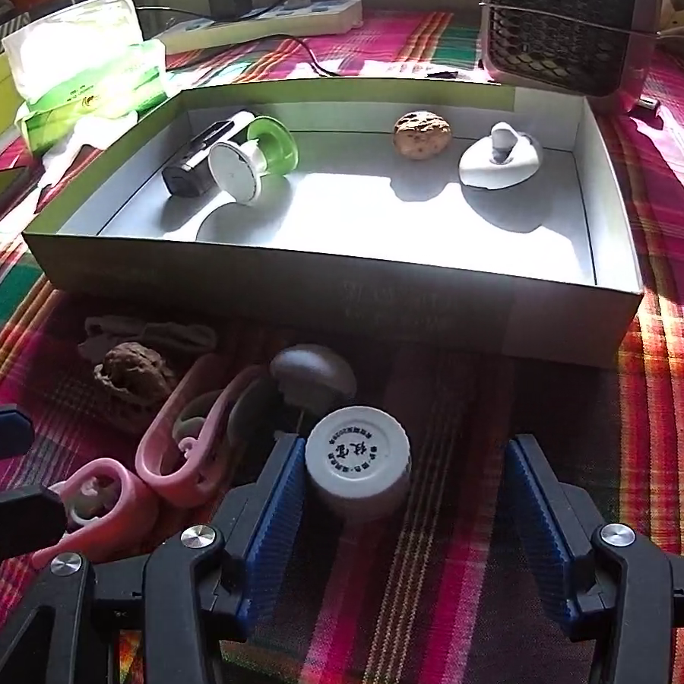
Question: The white capped bottle at (359, 457) is how far from the camera? Round it. Don't use digits.
Answer: eleven centimetres

Question: Check whether the width of the white capped bottle at (359, 457) is under 1.5 centimetres.
Answer: nope

Question: Which of the shallow cardboard box at (558, 320) and the small fan heater at (574, 16) is at the greater distance from the camera?
Answer: the small fan heater

Question: How far is the small fan heater at (574, 16) located from the shallow cardboard box at (558, 320)? Round it. Don't use digits.
Answer: twenty-two centimetres

